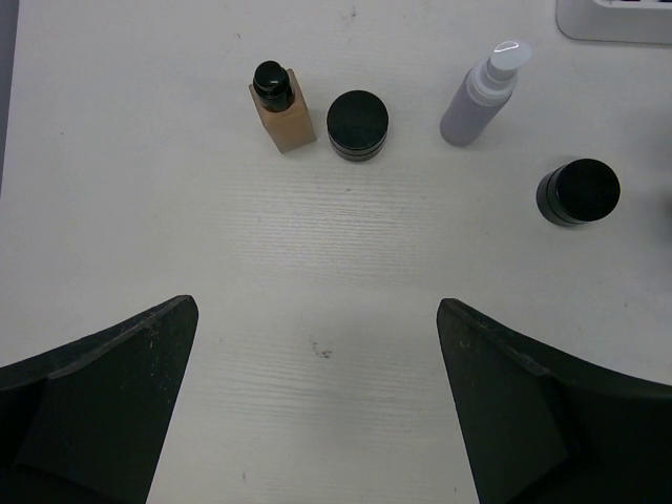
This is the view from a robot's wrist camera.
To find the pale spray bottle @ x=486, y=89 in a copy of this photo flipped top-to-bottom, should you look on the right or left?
Right

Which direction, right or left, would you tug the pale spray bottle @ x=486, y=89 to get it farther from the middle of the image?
Right

